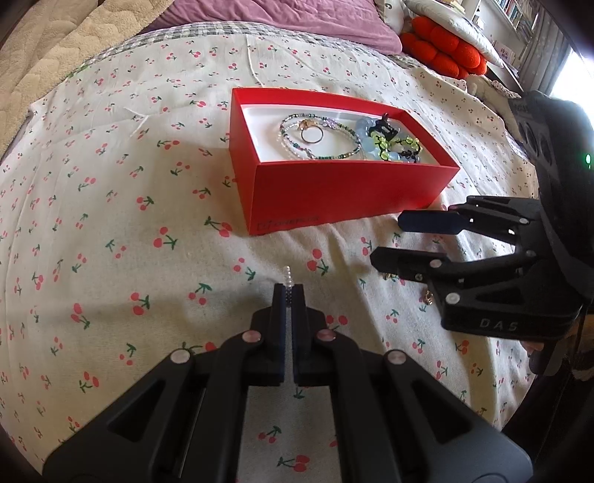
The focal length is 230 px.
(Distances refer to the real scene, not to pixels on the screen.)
how far point (274, 178) from point (315, 428)
Just about 13 centimetres.

Need the camera-distance difference: point (145, 71) minus point (315, 428).
I'd say 12 centimetres.

the depth at point (330, 407)?
10 centimetres.

Point (274, 178): less than 7.3 centimetres from camera? Write 1 for yes and 0 for no.
0

Camera distance of point (305, 156)?
About 14 centimetres.

Camera-to-point (221, 413) range?
4 centimetres, roughly.

How far is point (221, 413) away from point (145, 71)?
Around 37 centimetres, point to point.

